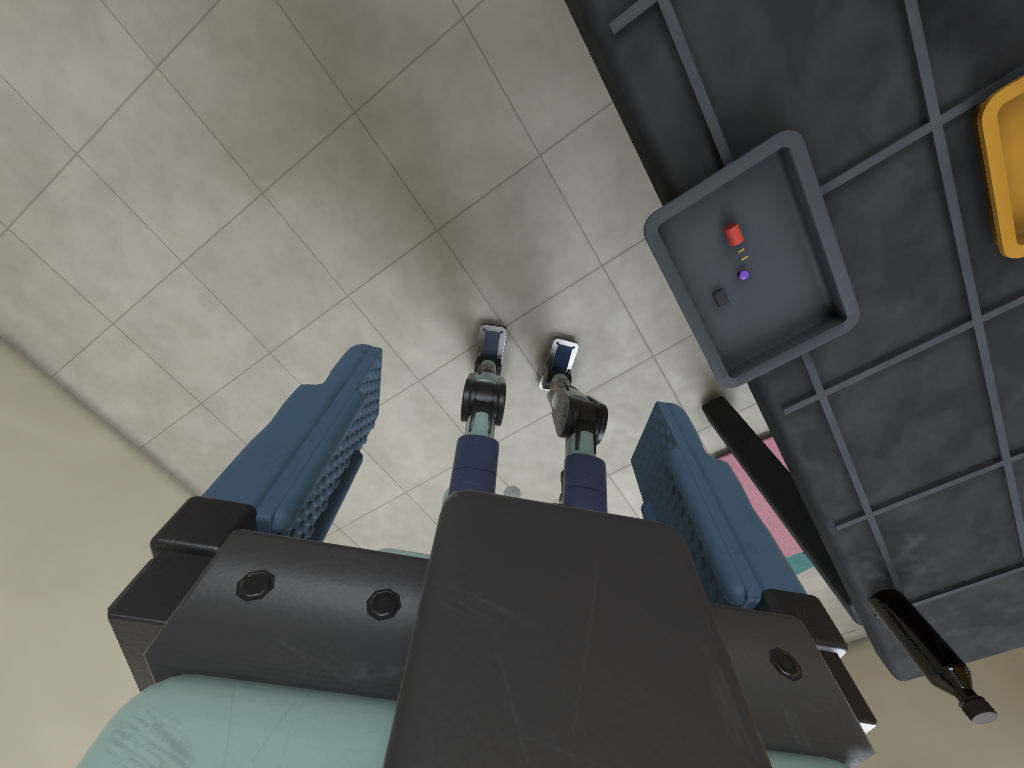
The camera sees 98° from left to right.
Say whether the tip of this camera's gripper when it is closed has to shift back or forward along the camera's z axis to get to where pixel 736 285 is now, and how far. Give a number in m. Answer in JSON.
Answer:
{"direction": "forward", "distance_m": 0.260}

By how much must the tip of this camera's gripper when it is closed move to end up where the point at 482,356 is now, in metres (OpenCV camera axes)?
(-0.080, -0.082, 1.032)

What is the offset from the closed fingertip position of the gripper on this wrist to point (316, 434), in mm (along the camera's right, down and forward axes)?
(-47, 4, -53)

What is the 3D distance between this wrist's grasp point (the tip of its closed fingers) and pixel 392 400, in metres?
1.209

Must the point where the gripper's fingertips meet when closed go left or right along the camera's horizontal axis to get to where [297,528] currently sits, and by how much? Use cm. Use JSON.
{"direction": "left", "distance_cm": 4.9}

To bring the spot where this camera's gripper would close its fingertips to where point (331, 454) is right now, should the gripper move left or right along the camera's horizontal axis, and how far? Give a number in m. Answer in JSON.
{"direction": "left", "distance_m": 0.043}

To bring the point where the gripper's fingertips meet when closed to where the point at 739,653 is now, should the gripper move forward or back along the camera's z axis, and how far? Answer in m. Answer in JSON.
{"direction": "back", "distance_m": 0.091}

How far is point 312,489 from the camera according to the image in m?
0.095

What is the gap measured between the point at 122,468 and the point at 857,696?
1777 millimetres

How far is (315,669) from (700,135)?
437mm

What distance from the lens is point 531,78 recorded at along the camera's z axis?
0.951 m

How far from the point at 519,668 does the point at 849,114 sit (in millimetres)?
489

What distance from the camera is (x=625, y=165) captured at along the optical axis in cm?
102.3

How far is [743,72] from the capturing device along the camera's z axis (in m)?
0.349

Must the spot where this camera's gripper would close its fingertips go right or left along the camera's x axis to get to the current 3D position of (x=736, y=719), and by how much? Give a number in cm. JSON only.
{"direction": "right", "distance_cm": 1.8}

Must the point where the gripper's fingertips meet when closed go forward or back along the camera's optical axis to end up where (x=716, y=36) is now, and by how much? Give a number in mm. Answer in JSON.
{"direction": "forward", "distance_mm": 181}

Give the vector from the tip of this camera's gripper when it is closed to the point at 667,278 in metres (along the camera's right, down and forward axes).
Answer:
(0.139, -0.103, 0.240)

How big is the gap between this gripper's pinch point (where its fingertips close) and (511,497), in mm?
102

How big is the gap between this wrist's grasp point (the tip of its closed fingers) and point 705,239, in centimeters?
32.9

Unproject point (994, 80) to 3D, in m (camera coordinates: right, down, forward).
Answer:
(0.381, -0.239, 0.349)
